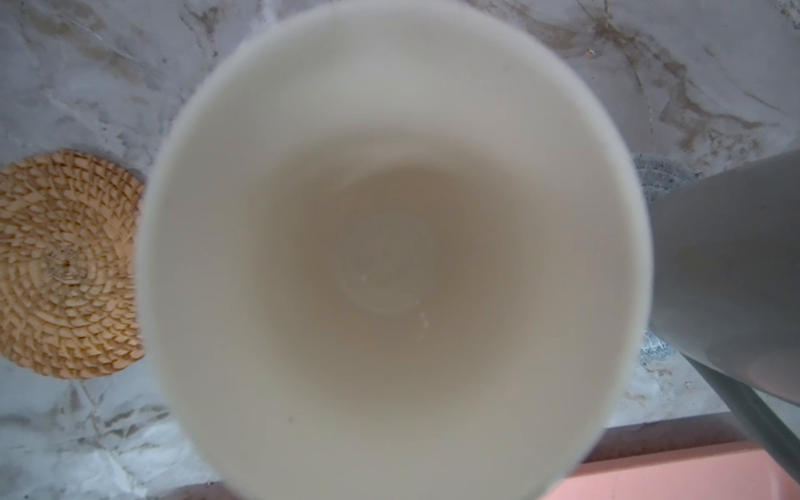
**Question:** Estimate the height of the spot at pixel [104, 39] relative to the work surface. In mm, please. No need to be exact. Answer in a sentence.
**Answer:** Its height is 0 mm.

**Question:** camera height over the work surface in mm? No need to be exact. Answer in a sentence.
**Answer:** The camera is at 153 mm.

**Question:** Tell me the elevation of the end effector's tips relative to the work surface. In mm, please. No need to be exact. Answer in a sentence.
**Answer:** I'd estimate 62 mm.

